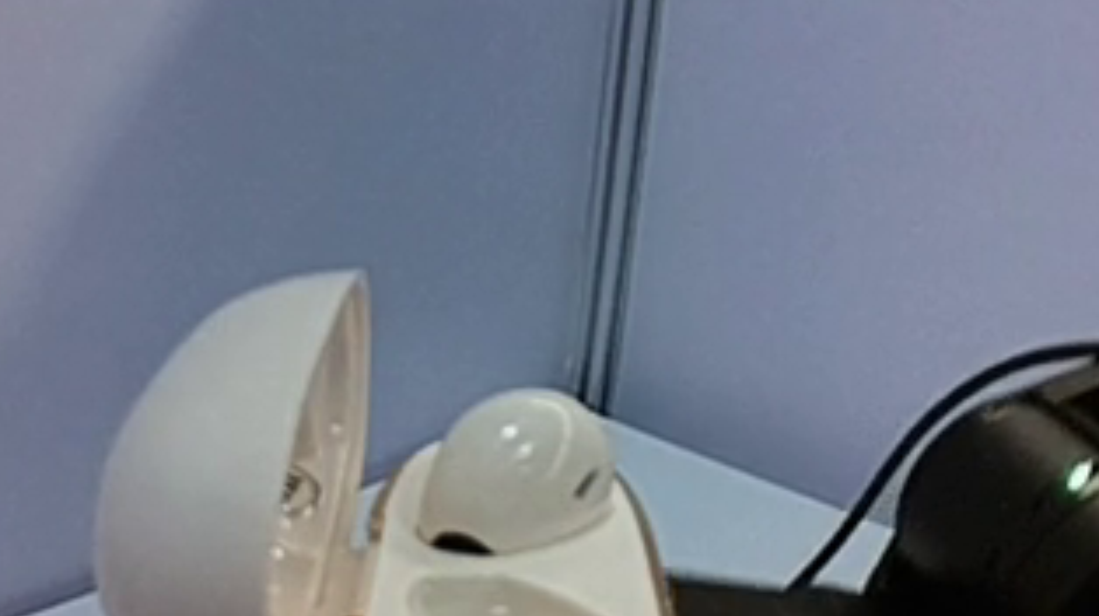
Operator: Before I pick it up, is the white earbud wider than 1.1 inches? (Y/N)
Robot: N.
